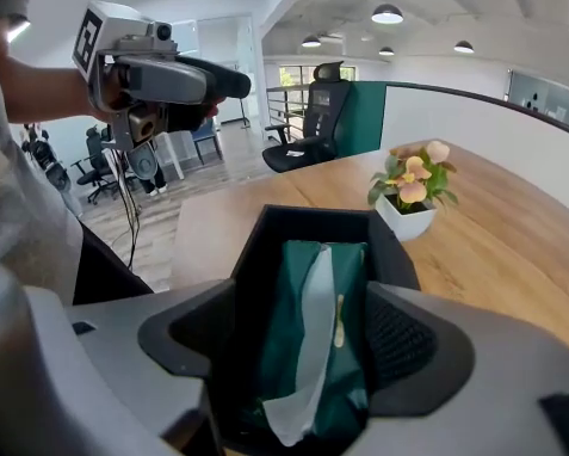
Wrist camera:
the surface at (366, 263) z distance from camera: 0.15 m
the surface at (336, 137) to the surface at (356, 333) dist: 1.53 m
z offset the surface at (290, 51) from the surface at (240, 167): 1.08 m
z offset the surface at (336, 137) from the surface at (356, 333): 1.24 m
